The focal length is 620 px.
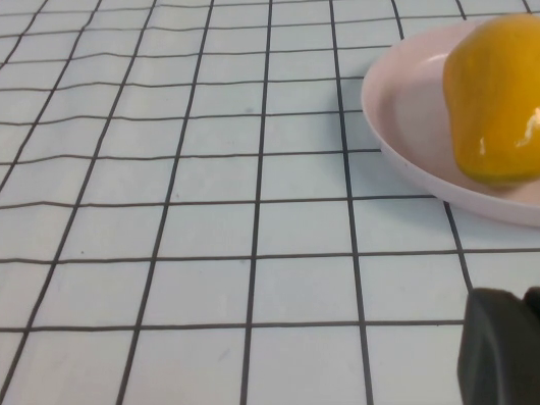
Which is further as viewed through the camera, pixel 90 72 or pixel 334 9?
pixel 334 9

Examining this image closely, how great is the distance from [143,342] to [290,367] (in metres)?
0.065

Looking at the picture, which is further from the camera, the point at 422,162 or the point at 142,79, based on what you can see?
the point at 142,79

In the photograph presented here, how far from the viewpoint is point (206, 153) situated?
0.364m

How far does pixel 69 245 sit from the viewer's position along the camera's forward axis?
0.314 metres

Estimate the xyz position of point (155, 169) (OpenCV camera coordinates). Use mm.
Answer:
(-66, -19, 356)

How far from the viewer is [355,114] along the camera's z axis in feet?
1.257

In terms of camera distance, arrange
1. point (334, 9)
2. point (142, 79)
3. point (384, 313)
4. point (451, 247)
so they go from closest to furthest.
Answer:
point (384, 313) < point (451, 247) < point (142, 79) < point (334, 9)

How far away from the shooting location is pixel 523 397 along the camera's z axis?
73 mm

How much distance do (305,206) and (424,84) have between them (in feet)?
0.443

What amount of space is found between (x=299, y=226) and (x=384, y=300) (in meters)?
0.062

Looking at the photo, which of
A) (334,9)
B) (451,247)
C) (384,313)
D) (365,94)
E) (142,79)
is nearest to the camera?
(384,313)

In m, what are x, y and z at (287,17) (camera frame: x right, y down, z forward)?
(0.014, -0.146, 0.491)

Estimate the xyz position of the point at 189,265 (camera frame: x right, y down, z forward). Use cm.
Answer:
(-3.9, 3.0, 29.7)

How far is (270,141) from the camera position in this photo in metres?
0.369

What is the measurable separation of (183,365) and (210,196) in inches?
4.19

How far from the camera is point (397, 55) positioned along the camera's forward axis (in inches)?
15.69

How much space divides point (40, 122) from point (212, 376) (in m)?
0.230

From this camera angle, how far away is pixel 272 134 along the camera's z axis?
0.375 m

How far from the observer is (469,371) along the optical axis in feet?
0.350

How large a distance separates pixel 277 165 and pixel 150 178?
72 millimetres

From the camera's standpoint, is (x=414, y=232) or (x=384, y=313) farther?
(x=414, y=232)

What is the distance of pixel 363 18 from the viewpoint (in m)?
0.480
